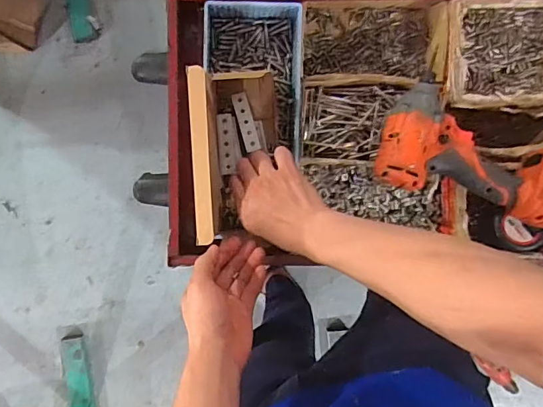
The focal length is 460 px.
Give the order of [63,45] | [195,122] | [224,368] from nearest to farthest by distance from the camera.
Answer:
[224,368], [195,122], [63,45]

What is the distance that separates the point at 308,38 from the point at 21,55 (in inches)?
37.14

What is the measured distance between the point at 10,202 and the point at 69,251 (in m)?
0.215

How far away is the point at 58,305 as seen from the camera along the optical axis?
1.280m

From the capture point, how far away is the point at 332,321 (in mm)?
1306

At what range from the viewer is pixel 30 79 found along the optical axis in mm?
1214

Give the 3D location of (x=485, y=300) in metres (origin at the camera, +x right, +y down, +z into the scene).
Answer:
(0.149, 0.068, 0.345)

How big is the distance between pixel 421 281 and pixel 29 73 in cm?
121.7

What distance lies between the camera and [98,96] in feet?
4.021

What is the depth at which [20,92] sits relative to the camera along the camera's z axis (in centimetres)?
121.5

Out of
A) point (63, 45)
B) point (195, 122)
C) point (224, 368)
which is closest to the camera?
point (224, 368)

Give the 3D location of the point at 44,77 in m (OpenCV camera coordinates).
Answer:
(-0.627, -0.348, 1.217)

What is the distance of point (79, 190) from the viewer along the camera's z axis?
1254 millimetres

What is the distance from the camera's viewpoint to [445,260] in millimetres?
359

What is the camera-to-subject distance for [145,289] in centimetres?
129.2

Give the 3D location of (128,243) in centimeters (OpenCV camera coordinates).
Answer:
(-39.9, 11.1, 126.1)

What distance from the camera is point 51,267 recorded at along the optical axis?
126.5cm

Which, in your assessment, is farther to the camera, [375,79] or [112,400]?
[112,400]

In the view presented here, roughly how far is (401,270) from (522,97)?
0.362m

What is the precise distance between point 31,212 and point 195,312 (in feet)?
3.328

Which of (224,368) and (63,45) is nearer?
(224,368)

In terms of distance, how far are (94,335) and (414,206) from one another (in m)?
1.007

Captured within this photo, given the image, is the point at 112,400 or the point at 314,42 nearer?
the point at 314,42
